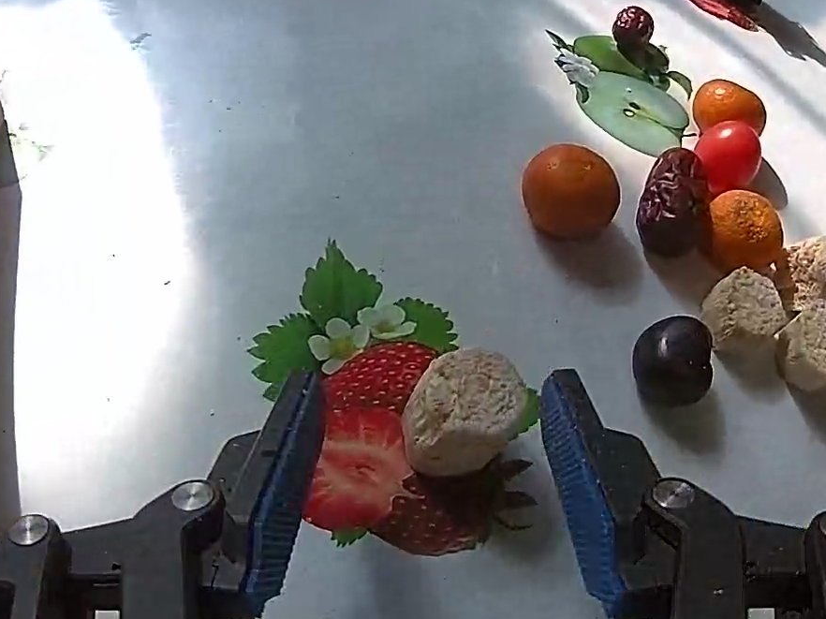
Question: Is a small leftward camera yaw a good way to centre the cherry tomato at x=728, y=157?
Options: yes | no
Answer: no

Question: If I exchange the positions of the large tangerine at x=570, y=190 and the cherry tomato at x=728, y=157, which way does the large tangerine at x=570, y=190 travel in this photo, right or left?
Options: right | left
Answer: right

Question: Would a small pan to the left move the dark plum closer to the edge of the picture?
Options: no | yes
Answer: yes

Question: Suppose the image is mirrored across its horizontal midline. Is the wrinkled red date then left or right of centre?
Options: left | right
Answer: right

